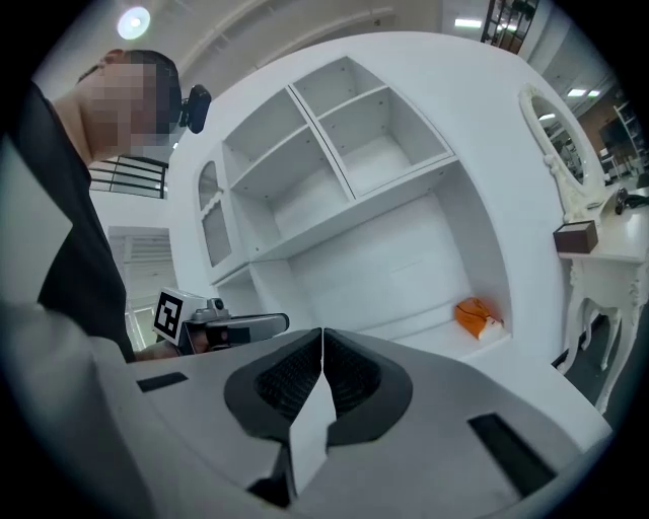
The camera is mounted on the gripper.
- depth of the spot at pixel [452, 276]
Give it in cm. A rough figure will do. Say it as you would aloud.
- Forty-eight centimetres
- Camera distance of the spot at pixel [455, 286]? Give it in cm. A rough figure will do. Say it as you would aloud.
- Forty-seven centimetres
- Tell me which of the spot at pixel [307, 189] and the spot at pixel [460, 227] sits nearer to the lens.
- The spot at pixel [460, 227]
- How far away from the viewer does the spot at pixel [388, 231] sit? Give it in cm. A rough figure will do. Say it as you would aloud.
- Fifty-seven centimetres
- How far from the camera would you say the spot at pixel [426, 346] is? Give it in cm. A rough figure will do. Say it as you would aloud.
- Forty-two centimetres
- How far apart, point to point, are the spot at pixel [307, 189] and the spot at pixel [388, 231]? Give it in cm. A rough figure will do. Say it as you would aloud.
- Forty-one centimetres
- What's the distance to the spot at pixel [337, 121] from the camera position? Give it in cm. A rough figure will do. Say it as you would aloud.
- Forty-one centimetres
